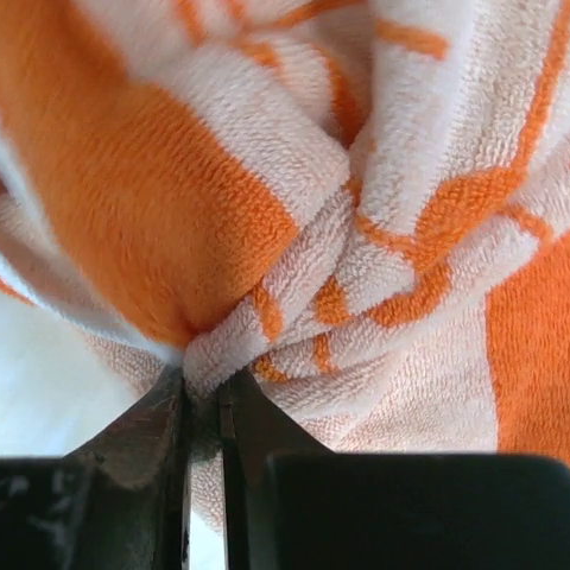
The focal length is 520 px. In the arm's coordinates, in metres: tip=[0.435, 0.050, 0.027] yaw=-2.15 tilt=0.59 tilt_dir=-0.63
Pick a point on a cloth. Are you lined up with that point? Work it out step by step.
Cloth: at (435, 239)
Spot straight below the gripper: (212, 354)
Gap right in the image: about 0.054 m
Gap up in the image: about 0.038 m
Image right, in the arm's axes = (cos(yaw), sin(yaw)) = (cos(-2.15), sin(-2.15)) = (-0.547, -0.837)
Image up, in the arm's axes = (-sin(yaw), cos(yaw)) = (0.837, -0.547)
Move = gap right * image right + gap up * image up = 0.054 * (-0.547, -0.837) + 0.038 * (0.837, -0.547) = (0.002, -0.066) m
Target = tip + move = (0.435, 0.050) + (0.002, -0.066) = (0.437, -0.016) m
Distance to move = sqrt(0.002^2 + (-0.066)^2) = 0.066 m
Lined up (within 0.02 m)? 0.066 >= 0.02, so no
